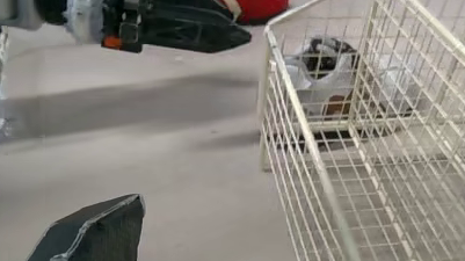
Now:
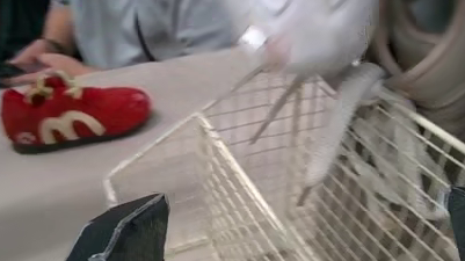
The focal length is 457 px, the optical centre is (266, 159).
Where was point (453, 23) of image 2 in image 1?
out of view
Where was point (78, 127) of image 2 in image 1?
[217, 3]
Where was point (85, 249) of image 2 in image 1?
on the gripper
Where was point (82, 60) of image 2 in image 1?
out of view
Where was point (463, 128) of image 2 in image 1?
out of view
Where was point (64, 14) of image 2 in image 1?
out of view
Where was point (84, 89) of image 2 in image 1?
out of view
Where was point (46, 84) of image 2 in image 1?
out of view
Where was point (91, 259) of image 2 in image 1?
on the gripper
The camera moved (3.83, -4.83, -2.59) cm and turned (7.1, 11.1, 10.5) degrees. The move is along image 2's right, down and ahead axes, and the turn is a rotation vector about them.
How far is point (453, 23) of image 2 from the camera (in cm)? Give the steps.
Same point in image 1: out of view, so can't triangulate
Depth by eye ≈ 18.6 cm
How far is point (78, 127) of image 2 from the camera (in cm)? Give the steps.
Same point in image 1: (217, 3)
Lens distortion: small
With the camera's turn undone = (217, 3) rotated by (-7.1, -11.1, -10.5) degrees = (105, 78)
Shift in y = 78 − 127 = -49 px
Pixels from centre = 78 − 159 = -81 px
Depth = (focal length × move down − pixels from centre × move ahead) ÷ shift = (457 × (-4.83) − (-81) × (-2.59)) ÷ (-49) = (-2207.31 − 209.79) ÷ (-49) = -2417.1 ÷ (-49) = 49.3 cm
